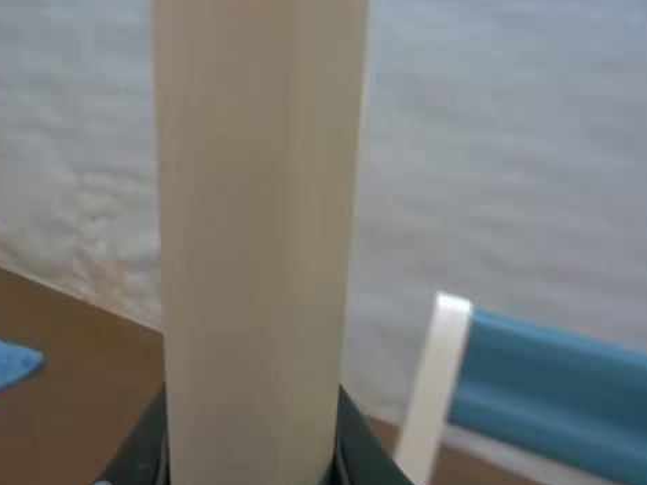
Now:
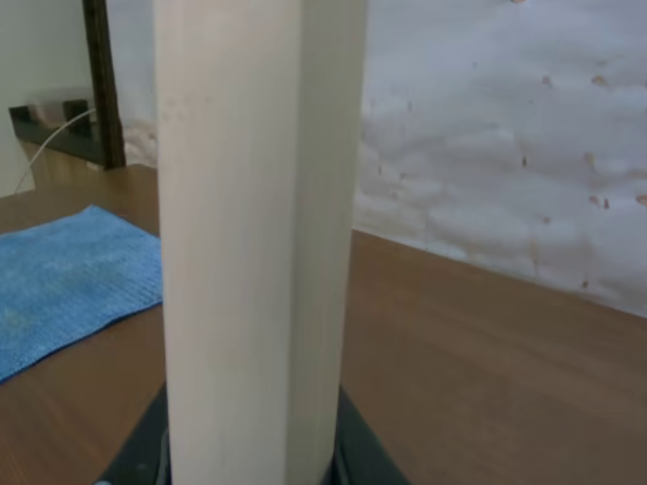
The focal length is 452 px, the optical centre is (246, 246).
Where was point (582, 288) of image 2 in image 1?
hidden
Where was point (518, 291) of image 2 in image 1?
hidden
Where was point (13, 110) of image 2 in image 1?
out of view
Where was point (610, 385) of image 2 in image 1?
hidden
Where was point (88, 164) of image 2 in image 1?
out of view
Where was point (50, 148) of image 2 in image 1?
out of view
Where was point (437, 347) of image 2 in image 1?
hidden
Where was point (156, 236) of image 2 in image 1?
out of view
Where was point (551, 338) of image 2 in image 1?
hidden
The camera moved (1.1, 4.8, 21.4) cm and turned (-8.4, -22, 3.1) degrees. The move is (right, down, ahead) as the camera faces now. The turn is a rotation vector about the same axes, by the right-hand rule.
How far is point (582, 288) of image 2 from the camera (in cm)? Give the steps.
Same point in image 1: hidden, so can't triangulate
Depth by eye ≈ 40.0 cm
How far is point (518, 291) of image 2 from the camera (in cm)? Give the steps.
Same point in image 1: hidden, so can't triangulate
Depth by eye ≈ 41.8 cm
